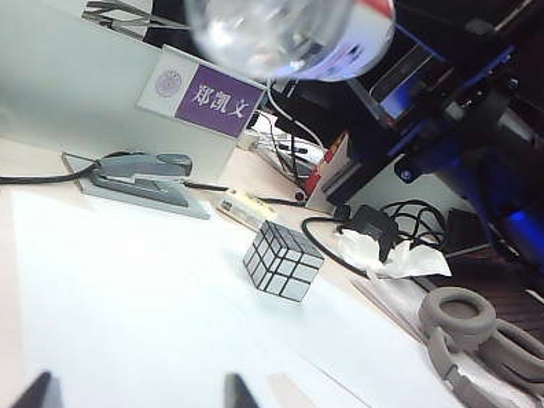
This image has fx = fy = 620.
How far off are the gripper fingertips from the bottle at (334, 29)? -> 19.4 centimetres
